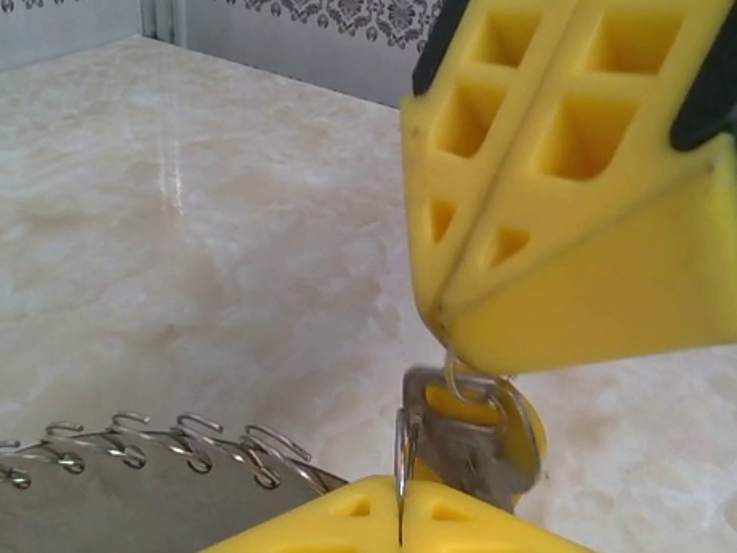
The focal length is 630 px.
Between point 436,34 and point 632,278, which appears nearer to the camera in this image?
point 632,278

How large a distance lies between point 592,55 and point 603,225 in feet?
0.075

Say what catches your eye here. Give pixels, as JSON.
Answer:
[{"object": "keyring", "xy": [471, 439]}, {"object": "yellow tag", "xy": [447, 406]}]

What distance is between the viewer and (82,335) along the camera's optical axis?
311 millimetres

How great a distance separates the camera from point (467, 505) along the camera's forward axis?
8.0 centimetres

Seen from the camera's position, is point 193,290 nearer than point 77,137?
Yes

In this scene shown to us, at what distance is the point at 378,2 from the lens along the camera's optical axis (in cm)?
66.4

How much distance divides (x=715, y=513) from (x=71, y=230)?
1.229 ft

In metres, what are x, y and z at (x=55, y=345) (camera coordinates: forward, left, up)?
(0.304, 0.149, -0.033)

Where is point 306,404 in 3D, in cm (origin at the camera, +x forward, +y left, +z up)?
(29.2, 2.8, -5.9)

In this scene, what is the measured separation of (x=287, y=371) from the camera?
30.9 cm

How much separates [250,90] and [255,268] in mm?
300

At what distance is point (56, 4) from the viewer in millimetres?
648

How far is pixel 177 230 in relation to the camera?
398mm

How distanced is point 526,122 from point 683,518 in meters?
0.249

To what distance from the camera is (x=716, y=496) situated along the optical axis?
0.894 ft

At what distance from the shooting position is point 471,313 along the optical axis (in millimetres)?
78

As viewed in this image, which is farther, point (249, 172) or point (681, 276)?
point (249, 172)
